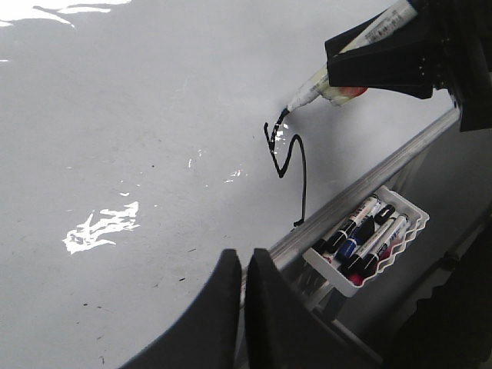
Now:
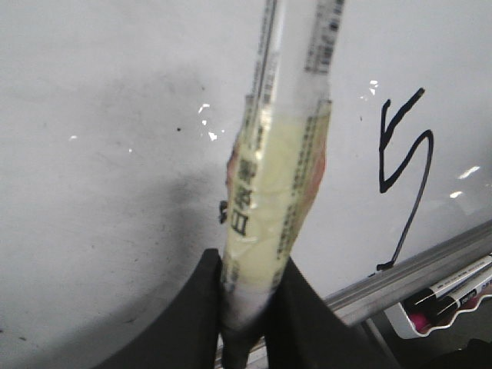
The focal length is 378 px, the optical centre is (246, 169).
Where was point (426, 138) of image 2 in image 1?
[296, 140]
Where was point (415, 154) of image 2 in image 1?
[293, 151]
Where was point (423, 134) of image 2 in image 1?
[293, 138]
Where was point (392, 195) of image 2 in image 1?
[287, 178]
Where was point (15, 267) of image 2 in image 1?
[85, 263]
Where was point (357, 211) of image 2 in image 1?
[269, 192]
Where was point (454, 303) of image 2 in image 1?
[371, 257]
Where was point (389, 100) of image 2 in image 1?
[266, 122]
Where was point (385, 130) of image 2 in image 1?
[270, 140]
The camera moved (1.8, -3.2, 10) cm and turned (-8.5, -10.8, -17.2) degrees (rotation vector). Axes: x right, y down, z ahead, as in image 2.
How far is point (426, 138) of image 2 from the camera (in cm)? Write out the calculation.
Match in image 1: (296, 140)
Lens distortion: small
With the camera's turn undone = (296, 140) rotated by (8.5, 10.8, 17.2) degrees = (388, 109)
Disparity in x = 388 - 426 = -38 px
Pixels from centre = 388 - 246 = 142 px
Depth = (focal length · move right - pixels from centre · move ahead) / disparity = (378 · 1.8 - 142 · 10) / (-38) = (680.4 - 1420) / (-38) = -739.6 / (-38) = 19.5 cm
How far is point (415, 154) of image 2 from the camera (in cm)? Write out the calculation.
Match in image 1: (293, 151)
Lens distortion: small
With the camera's turn undone = (293, 151) rotated by (8.5, 10.8, 17.2) degrees = (381, 119)
Disparity in y = 119 - 154 = -35 px
Pixels from centre = 119 - 169 = -50 px
Depth = (focal length · move down - pixels from centre · move ahead) / disparity = (378 · (-3.2) - (-50) · 10) / (-35) = (-1209.6 - (-500)) / (-35) = -709.6 / (-35) = 20.3 cm
